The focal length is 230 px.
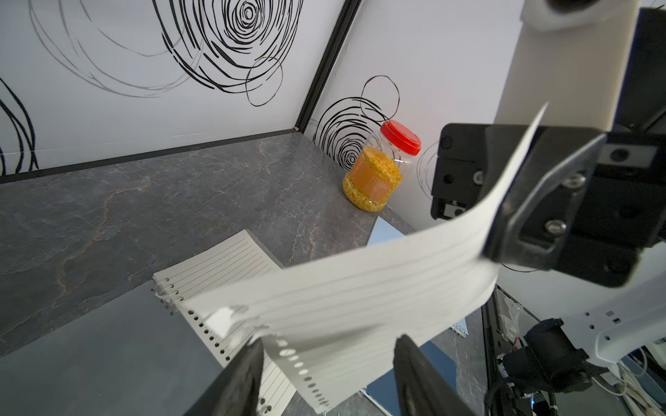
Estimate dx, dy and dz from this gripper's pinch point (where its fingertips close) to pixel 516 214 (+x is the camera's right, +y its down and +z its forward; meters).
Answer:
(0.065, -0.049, -0.013)

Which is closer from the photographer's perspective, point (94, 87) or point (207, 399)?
point (207, 399)

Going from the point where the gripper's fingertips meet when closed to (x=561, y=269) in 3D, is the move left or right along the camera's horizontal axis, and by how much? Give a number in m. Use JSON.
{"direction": "right", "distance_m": 0.123}

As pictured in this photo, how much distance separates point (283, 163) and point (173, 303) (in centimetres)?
39.3

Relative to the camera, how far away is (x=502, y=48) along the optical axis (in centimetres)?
53.6

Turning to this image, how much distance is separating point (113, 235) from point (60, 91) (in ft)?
0.628

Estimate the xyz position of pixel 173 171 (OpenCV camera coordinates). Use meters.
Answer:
(-0.276, -0.064, 0.409)

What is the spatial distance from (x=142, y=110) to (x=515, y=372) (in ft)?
2.609

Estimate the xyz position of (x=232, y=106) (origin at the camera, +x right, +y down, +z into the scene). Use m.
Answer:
(-0.228, -0.227, 0.542)

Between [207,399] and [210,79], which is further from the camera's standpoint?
[210,79]

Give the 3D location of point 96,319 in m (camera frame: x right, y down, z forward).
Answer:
(-0.237, 0.104, 0.235)

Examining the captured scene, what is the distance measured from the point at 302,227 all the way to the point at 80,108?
37.1 cm

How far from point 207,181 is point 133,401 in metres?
0.312

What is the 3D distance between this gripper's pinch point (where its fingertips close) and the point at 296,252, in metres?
0.333

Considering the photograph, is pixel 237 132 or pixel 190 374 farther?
pixel 237 132

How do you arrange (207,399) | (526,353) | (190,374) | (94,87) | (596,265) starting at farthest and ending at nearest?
(526,353), (94,87), (190,374), (596,265), (207,399)

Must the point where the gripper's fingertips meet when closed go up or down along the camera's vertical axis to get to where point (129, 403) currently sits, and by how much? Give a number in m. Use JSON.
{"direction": "down", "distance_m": 0.112}

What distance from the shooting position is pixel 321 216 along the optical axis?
1.722 ft

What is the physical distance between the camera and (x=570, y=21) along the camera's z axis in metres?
0.101

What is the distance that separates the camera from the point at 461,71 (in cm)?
58.3

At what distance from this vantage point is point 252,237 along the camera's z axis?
396 millimetres

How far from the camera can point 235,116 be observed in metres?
0.567

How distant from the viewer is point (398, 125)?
567 mm

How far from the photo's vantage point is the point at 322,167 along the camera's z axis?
687 mm

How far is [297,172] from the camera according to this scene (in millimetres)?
602

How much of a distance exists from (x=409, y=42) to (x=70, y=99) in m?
0.692

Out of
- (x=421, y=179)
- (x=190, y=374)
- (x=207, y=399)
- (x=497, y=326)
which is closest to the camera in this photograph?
(x=207, y=399)
